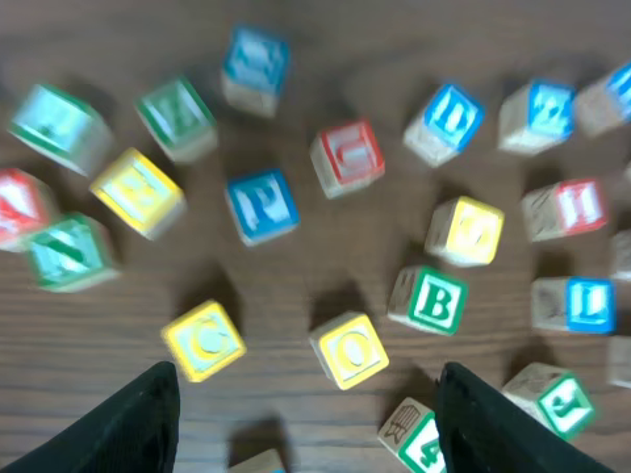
If the arm slides the yellow block located at (349,343) to the right in the image, does that move it toward or away from the yellow-faced cube located at (203,339)?
(A) away from (B) toward
A
Seen from the camera, would moving leftward make the gripper's sideways miss of the yellow-faced cube located at (203,339) worse?
(A) yes (B) no
B
Starting a slow downward pan at the top of the picture, which would a viewer see before the other: the yellow block located at (349,343) or the blue-edged cube located at (264,212)?
(A) the blue-edged cube (B) the yellow block
A
If the photo were rotated 90 degrees clockwise, which would be further right: the blue-edged cube located at (264,212) or the yellow block located at (349,343)?
(A) the yellow block (B) the blue-edged cube
B
